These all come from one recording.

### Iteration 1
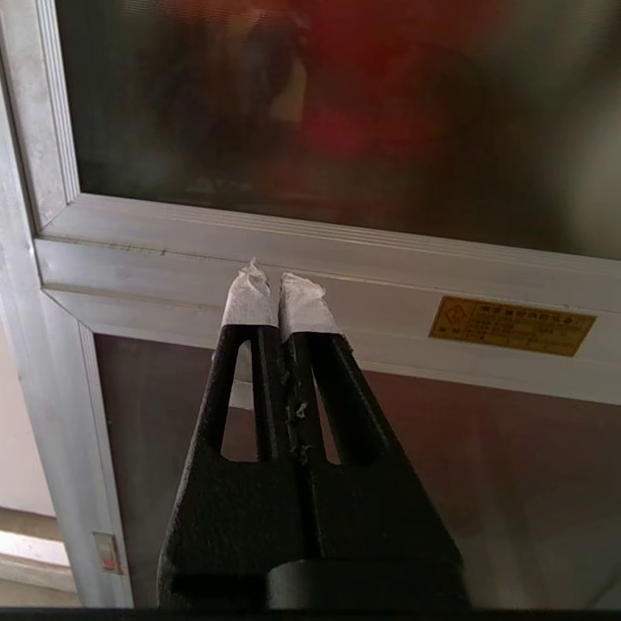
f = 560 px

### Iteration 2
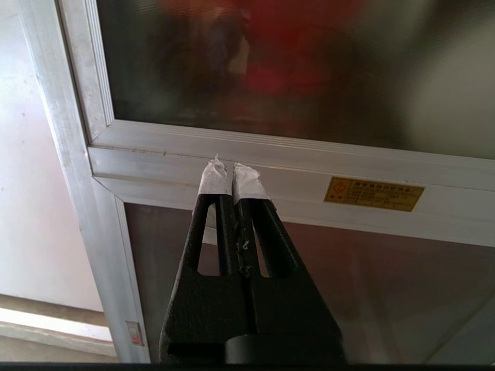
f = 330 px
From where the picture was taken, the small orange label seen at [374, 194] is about 35 cm away.
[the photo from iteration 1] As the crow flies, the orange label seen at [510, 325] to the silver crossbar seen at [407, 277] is 7 cm.
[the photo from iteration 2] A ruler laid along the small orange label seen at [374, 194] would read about 9 cm.
